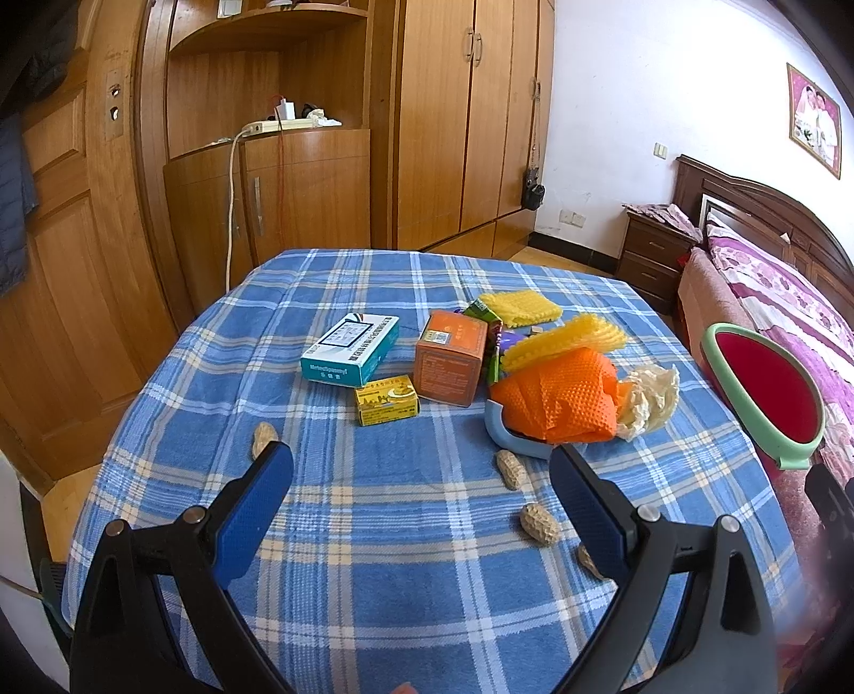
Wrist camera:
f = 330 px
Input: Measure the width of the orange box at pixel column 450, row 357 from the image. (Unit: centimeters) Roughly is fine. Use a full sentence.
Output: For the orange box at pixel column 450, row 357, the width is 4 centimeters.
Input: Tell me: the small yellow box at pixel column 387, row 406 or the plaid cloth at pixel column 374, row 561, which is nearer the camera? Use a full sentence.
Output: The nearer to the camera, of the small yellow box at pixel column 387, row 406 and the plaid cloth at pixel column 374, row 561, is the plaid cloth.
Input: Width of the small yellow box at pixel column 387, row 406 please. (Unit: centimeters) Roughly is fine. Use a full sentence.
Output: Side to side, the width of the small yellow box at pixel column 387, row 406 is about 4 centimeters.
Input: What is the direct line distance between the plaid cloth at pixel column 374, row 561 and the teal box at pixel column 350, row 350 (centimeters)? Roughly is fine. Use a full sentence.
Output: As the crow flies, the plaid cloth at pixel column 374, row 561 to the teal box at pixel column 350, row 350 is 14 centimeters.
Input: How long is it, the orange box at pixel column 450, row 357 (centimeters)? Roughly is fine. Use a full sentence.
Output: Physically, the orange box at pixel column 450, row 357 is about 7 centimeters in length.
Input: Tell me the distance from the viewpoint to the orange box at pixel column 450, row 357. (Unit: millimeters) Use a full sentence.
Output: The orange box at pixel column 450, row 357 is at a depth of 213 millimeters.
